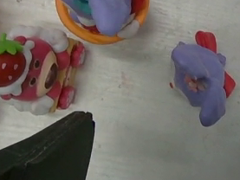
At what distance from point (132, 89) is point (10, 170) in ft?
0.493

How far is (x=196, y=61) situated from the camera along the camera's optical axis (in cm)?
14.2

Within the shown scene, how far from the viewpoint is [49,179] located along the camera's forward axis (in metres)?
0.105

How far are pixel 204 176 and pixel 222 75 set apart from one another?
0.269 feet

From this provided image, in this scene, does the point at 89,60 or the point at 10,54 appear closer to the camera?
the point at 10,54

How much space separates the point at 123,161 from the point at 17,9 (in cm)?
12.6

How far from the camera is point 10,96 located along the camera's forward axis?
18.9 centimetres

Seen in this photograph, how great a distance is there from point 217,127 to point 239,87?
31 millimetres

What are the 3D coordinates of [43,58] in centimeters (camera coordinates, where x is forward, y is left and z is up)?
(19.3, 4.1, 1.8)

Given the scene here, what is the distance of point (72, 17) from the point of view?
18.8cm

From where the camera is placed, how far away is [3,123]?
0.245m

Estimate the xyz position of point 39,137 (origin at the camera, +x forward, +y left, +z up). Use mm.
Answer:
(112, 25, -15)

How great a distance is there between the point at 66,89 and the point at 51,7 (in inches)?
2.33

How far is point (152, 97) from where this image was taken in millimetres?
229

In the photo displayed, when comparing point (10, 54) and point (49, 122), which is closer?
point (10, 54)

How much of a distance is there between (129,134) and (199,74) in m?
0.100

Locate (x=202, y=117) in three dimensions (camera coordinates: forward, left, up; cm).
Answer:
(14.3, -3.5, -1.2)

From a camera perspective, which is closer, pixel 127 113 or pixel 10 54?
pixel 10 54

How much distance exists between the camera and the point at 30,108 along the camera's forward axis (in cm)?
20.7

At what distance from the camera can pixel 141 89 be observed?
23.0 cm

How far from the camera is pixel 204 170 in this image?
0.227 metres
